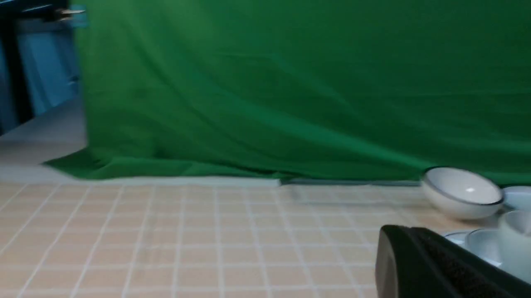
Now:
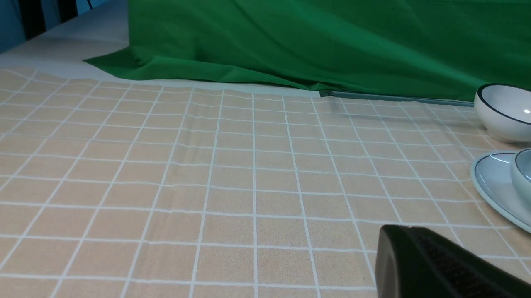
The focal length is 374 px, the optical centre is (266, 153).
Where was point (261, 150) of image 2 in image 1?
[226, 245]
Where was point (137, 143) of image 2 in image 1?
[97, 248]
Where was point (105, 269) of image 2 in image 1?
out of view
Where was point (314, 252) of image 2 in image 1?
out of view
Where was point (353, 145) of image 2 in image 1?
[315, 232]
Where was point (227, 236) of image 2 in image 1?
out of view
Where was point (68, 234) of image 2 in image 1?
out of view
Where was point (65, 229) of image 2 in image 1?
out of view
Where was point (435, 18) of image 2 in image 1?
[376, 111]
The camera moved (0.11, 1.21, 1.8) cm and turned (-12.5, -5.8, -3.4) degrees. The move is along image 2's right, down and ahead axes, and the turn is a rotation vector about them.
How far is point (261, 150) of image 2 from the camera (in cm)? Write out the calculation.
Same point in image 1: (226, 245)
Lens distortion: small
Without the rotation = (226, 245) rotated by (12.5, 5.8, 3.4) degrees = (262, 160)
Shift in y = 160 - 150 = 10 px
Pixels from centre = 160 - 153 = 7 px
Depth = (focal length * move down - pixels from centre * move ahead) / shift = (374 * 1.21 - 7 * 1.8) / 10 = (452.54 - 12.6) / 10 = 439.94 / 10 = 44.0 cm
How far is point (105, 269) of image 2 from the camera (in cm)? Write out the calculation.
Same point in image 1: out of view, so can't triangulate
Estimated depth ≈ 28.4 cm
